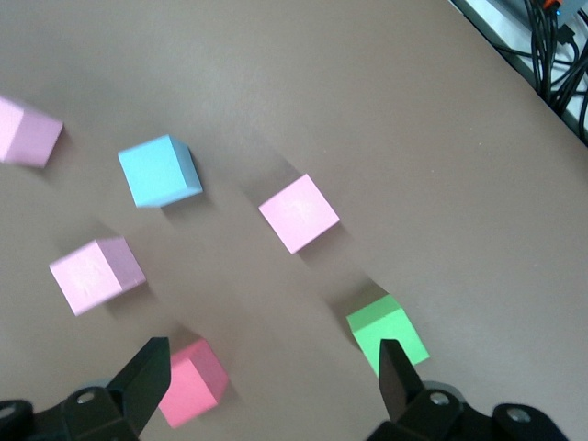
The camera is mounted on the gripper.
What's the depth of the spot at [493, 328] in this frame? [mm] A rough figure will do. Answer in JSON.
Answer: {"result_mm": 434}
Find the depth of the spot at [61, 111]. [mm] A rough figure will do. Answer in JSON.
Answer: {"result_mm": 439}
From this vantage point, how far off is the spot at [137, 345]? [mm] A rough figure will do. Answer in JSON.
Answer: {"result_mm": 451}
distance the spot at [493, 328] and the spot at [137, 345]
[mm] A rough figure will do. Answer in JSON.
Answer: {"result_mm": 446}
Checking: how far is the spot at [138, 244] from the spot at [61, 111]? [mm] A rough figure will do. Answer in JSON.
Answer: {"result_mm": 191}
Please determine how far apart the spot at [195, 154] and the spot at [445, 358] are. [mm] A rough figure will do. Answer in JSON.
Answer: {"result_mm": 398}
